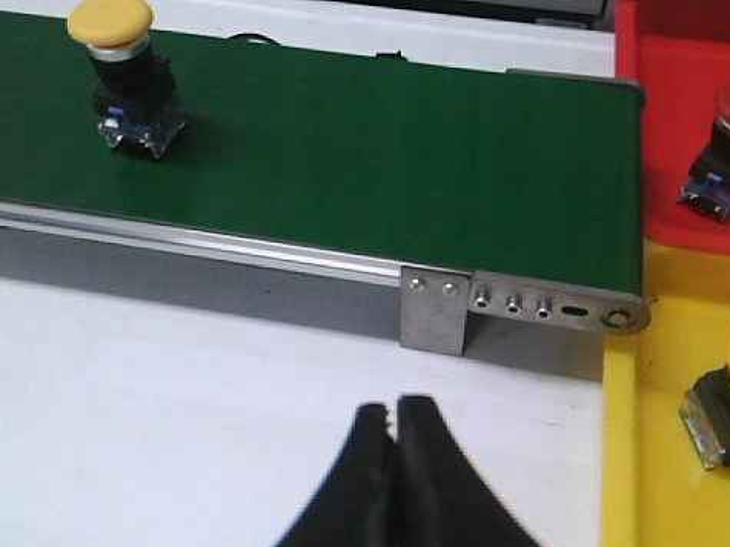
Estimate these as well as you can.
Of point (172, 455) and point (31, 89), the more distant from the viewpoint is point (31, 89).
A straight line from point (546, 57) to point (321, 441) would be 13.2 inches long.
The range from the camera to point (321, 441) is 14.7 inches.
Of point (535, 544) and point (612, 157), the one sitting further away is point (612, 157).
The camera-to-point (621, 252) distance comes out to 13.7 inches.
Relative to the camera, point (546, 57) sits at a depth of 21.6 inches.
